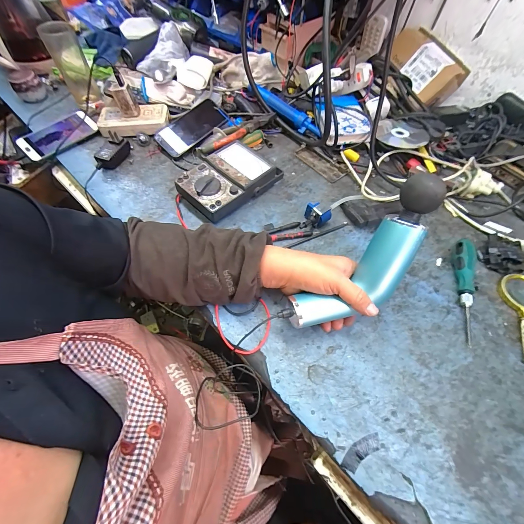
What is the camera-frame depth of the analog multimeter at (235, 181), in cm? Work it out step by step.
Edges: (193, 207), (262, 157)
Physical size across the line of sight ≈ 16.7 cm
Size in pixels = √((262 − 193)² + (207 − 157)²) = 85 px
Focal length ≈ 260 px
Distance from the camera = focal length × physical size ÷ size in pixels = 260 × 16.7 ÷ 85 = 51.1 cm
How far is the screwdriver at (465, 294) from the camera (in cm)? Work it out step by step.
Edges: (471, 241), (467, 344)
Physical size across the line of sight ≈ 16.5 cm
Size in pixels = √((471 − 467)² + (344 − 241)²) = 103 px
Distance from the camera = focal length × physical size ÷ size in pixels = 260 × 16.5 ÷ 103 = 41.7 cm
